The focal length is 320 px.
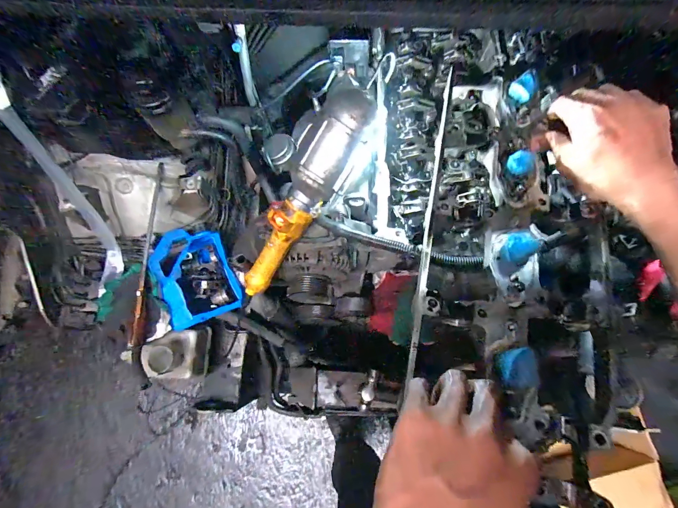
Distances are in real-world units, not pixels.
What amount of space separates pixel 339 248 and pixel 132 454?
1270 mm

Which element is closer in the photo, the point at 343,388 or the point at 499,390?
the point at 499,390

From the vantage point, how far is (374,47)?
593mm

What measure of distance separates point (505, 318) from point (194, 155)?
0.725 metres

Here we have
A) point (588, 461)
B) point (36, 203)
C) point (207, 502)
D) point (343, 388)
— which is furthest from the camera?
point (207, 502)

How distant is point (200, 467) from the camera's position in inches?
47.94

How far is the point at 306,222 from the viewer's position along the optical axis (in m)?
0.420

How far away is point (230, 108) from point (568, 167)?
636mm

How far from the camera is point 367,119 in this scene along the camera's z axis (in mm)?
367

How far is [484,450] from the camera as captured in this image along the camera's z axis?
185mm

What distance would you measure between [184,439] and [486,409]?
1.412 metres

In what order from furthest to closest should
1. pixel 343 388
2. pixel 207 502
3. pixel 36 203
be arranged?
pixel 207 502 > pixel 343 388 > pixel 36 203

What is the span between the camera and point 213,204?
0.757 meters

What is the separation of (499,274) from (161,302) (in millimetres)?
645

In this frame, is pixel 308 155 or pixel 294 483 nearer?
pixel 308 155

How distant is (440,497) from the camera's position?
17.4cm

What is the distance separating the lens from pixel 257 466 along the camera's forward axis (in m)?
1.219

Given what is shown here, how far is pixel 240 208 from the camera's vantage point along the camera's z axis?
86.2cm

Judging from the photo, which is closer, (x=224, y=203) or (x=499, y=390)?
(x=499, y=390)

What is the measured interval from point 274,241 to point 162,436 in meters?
1.231

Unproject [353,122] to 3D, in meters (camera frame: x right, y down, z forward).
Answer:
(0.017, -0.149, 0.361)

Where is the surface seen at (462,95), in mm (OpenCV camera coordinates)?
(164, -212, 424)

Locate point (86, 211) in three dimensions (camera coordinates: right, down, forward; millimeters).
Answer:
(-532, -90, 669)
